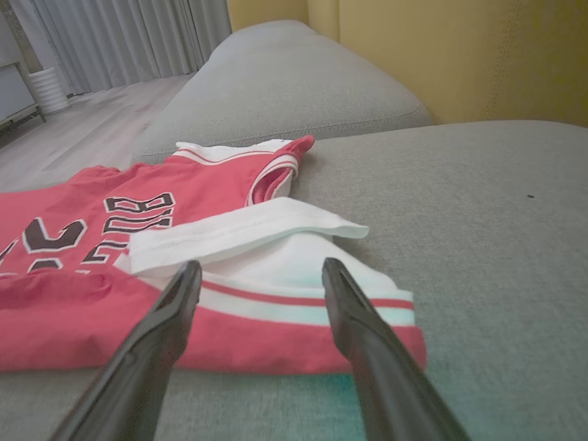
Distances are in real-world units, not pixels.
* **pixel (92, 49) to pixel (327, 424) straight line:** 4139 millimetres
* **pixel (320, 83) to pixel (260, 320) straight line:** 573 millimetres
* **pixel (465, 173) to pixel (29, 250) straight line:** 348 millimetres
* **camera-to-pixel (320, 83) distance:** 616 millimetres
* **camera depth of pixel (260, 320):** 138 millimetres
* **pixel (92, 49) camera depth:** 3086 millimetres
